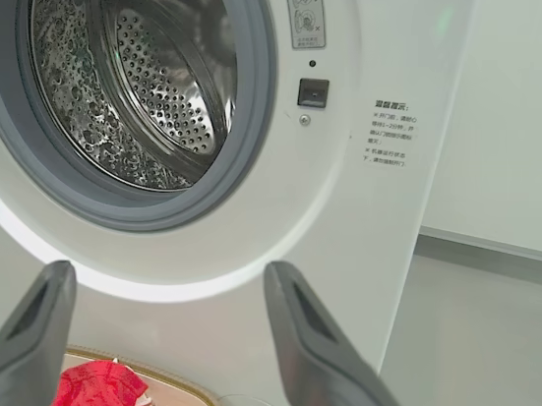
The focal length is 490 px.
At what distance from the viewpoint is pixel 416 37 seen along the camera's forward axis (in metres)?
0.36

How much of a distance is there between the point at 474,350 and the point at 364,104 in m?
0.64

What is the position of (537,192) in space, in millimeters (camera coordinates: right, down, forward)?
(466, -14, 995)

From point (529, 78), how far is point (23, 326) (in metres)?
1.00

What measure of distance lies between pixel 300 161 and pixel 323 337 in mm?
339

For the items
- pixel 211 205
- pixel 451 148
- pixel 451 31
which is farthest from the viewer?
pixel 451 148

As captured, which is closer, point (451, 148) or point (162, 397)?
point (162, 397)

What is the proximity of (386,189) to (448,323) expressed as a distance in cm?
61.6

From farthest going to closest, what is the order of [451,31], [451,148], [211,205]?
[451,148] → [211,205] → [451,31]

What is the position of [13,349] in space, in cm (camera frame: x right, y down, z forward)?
(-4.4, 2.5, 7.4)

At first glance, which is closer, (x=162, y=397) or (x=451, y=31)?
(x=451, y=31)

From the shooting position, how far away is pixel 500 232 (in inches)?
40.96

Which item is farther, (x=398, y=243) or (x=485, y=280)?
(x=485, y=280)

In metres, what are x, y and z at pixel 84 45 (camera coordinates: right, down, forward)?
(-0.210, -0.181, 0.539)

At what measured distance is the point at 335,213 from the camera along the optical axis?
41.3cm

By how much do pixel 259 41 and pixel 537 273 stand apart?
0.93m

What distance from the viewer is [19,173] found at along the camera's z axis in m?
0.52

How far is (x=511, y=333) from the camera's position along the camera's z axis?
0.92 metres

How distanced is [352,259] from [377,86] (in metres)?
0.14

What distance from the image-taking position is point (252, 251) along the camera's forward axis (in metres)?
0.47

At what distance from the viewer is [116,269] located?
0.52 meters

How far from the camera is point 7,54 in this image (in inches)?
19.80

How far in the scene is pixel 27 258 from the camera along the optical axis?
1.753ft
